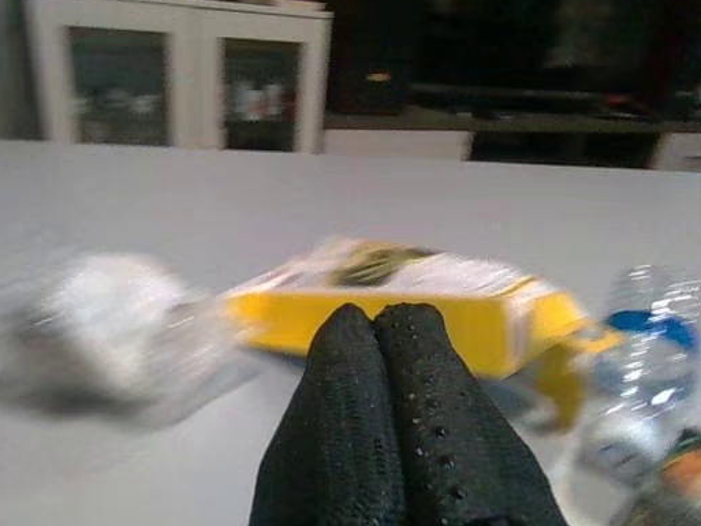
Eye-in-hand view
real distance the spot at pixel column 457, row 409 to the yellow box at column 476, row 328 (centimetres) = 16.9
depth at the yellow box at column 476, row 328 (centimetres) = 23.1
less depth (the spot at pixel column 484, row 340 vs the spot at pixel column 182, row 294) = spot at pixel column 484, row 340
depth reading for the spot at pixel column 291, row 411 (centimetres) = 6.9
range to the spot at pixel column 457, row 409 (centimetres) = 6.7
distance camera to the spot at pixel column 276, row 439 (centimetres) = 6.8
